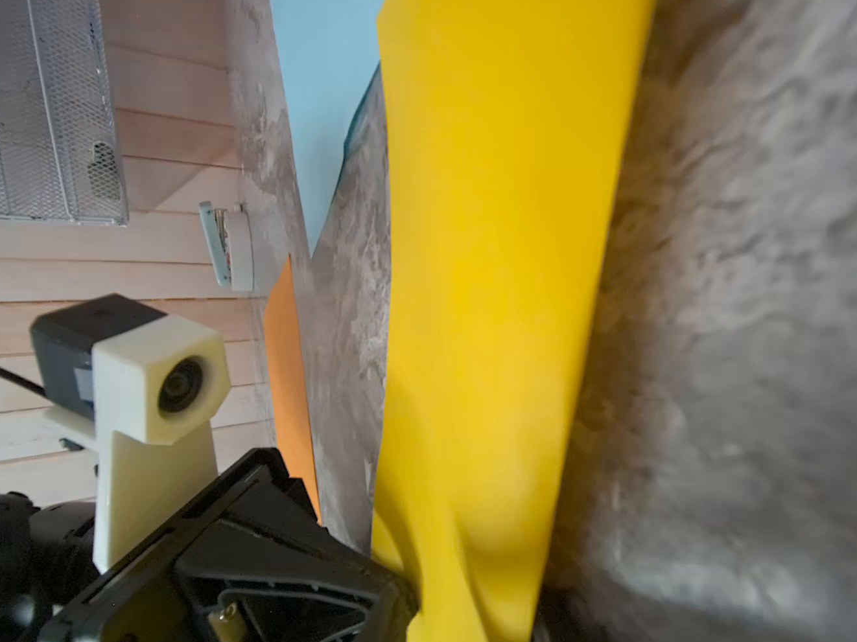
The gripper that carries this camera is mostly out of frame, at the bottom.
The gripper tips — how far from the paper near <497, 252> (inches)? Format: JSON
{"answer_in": 3}
